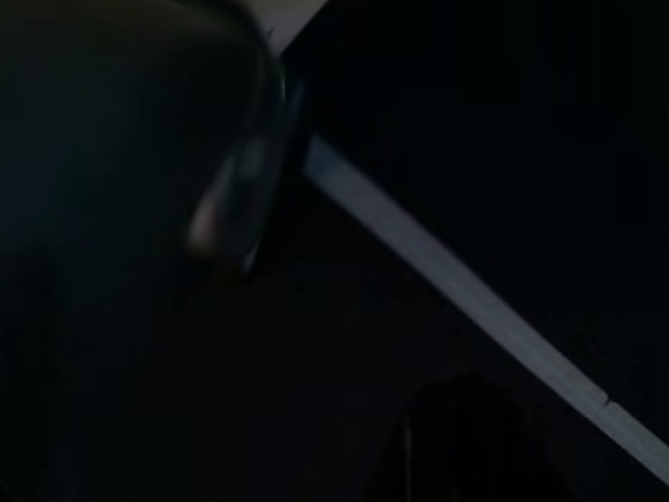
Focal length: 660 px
How much distance separates the camera from the point at column 495, row 317? Round it. Answer: 51 cm
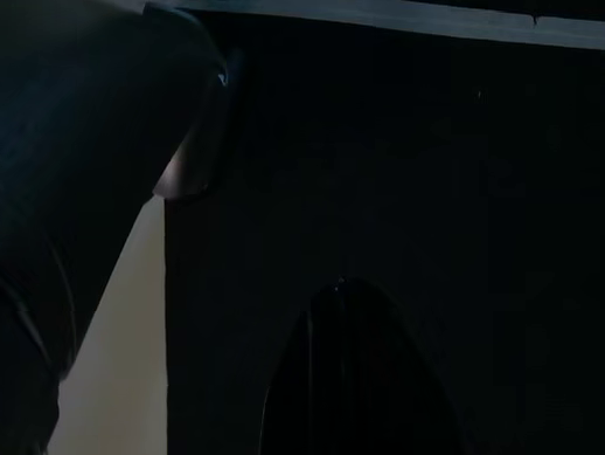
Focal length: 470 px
How much distance separates the camera from the point at column 443, row 38? Round it. Answer: 53 cm
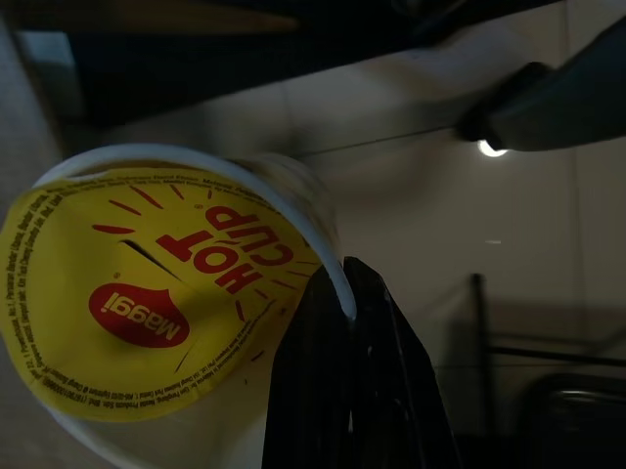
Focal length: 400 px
How much distance separates the camera from the point at column 584, row 355? Round it. Answer: 88 cm
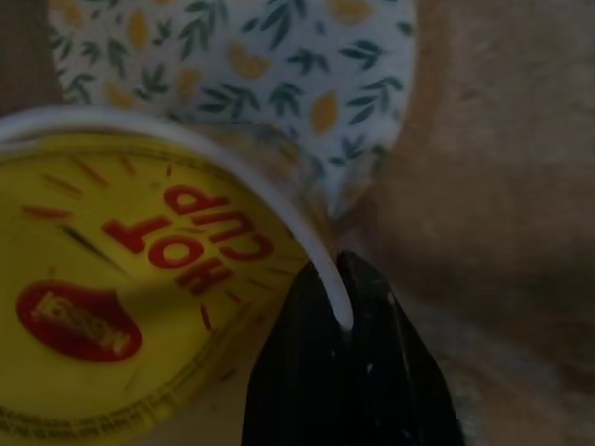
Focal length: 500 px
How much distance separates the camera from the point at column 476, row 194? Round it. Answer: 20 cm
